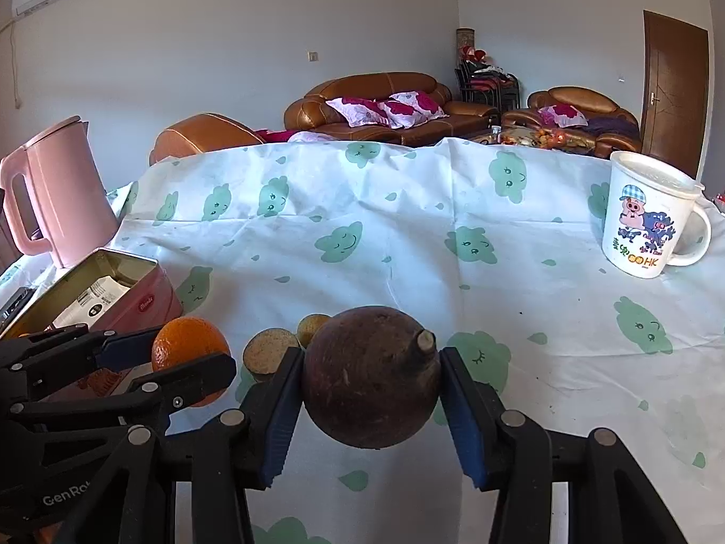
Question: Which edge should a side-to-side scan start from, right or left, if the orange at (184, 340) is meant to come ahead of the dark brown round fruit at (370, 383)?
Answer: left

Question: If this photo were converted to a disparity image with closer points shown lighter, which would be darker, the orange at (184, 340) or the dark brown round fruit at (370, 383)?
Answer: the orange

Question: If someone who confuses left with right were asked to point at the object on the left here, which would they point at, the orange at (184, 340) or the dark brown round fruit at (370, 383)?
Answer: the dark brown round fruit

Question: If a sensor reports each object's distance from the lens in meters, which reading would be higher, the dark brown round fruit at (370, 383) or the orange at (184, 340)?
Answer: the orange

